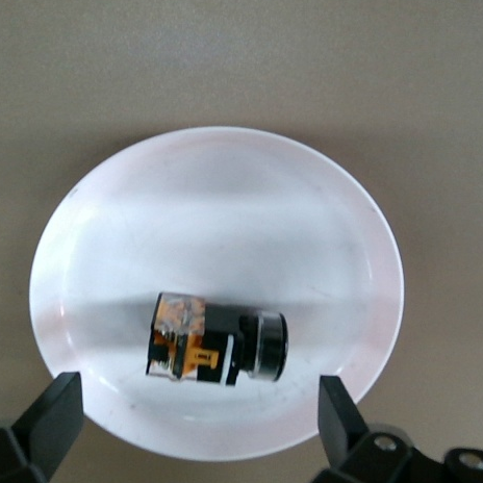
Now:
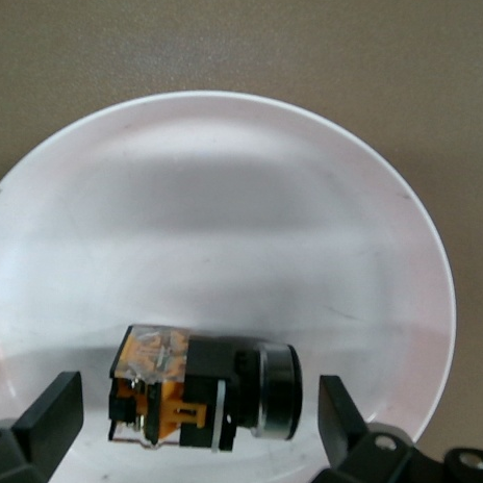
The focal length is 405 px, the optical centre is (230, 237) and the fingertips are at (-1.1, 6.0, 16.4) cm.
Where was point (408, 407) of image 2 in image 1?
[366, 364]
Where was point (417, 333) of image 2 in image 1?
[376, 308]
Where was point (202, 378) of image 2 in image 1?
[216, 333]
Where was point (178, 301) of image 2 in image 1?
[197, 275]
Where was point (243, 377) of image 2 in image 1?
[245, 334]
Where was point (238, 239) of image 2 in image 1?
[246, 232]
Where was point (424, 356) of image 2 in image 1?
[380, 325]
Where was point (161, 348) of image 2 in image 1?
[185, 310]
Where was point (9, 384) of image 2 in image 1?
[67, 334]
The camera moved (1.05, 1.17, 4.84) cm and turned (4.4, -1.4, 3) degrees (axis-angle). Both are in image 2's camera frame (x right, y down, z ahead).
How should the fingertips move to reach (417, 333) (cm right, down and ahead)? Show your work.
Same point in image 1: (376, 308)
Lens distortion: small
Corrected for the turn = (376, 308) rotated by (-4.4, 1.4, -3) degrees = (394, 333)
Shift in x = 394 - 417 = -23 px
Pixels from centre = 394 - 230 = 164 px
Depth = (focal length * move right - pixels from centre * move ahead) / shift = (405 * 1.05 - 164 * 4.84) / (-23) = (425.25 - 793.76) / (-23) = -368.51 / (-23) = 16.0 cm
Right of the camera = (x - centre x) * depth / focal length = (417 - 230) * 16.0 / 405 = 7.4 cm
Down from the camera = (y - centre y) * depth / focal length = (333 - 237) * 16.0 / 405 = 3.8 cm
From the fingertips = (right, down, depth) - fingertips = (7.4, 3.8, 16.0) - (-1.1, 6.0, 16.4) = (8.5, -2.2, -0.4) cm
Between the fingers? no
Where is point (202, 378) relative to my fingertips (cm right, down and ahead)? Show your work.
Same point in image 1: (216, 333)
Lens distortion: small
Corrected for the turn = (216, 333) rotated by (-4.4, 1.4, -3) degrees = (232, 367)
Shift in x = 232 - 202 = 30 px
Pixels from centre = 232 - 230 = 2 px
Depth = (focal length * move right - pixels from centre * move ahead) / shift = (405 * 1.05 - 2 * 4.84) / 30 = (425.25 - 9.68) / 30 = 415.57 / 30 = 13.9 cm
Right of the camera = (x - centre x) * depth / focal length = (202 - 230) * 13.9 / 405 = -1.0 cm
Down from the camera = (y - centre y) * depth / focal length = (378 - 237) * 13.9 / 405 = 4.8 cm
From the fingertips = (right, down, depth) - fingertips = (-1.0, 4.8, 13.9) - (-1.1, 6.0, 16.4) = (0.1, -1.2, -2.5) cm
Between the fingers? maybe
